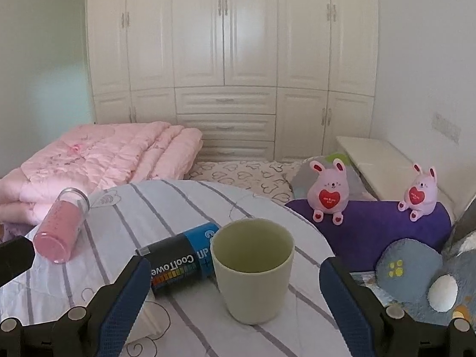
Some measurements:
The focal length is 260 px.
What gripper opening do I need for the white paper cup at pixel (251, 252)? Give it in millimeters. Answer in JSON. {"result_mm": 69}
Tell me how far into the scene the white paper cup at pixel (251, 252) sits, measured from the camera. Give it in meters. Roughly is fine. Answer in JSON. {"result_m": 0.28}
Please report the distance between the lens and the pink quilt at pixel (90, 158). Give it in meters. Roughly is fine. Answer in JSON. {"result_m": 1.13}
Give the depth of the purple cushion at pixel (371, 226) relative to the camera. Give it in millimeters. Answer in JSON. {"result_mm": 660}
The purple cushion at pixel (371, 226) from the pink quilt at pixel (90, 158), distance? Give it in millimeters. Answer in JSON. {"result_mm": 1201}
